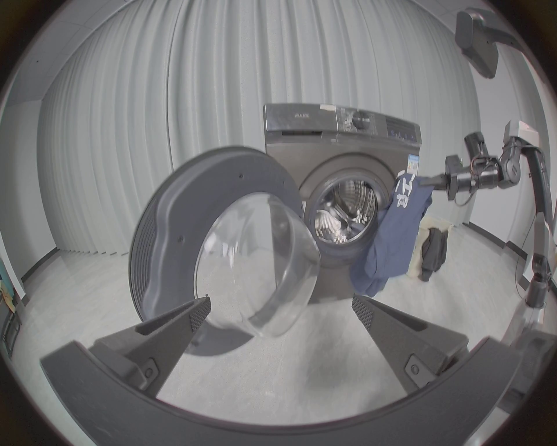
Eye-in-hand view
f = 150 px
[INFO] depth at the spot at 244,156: 220 mm.
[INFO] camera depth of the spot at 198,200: 174 mm.
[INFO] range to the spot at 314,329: 575 mm.
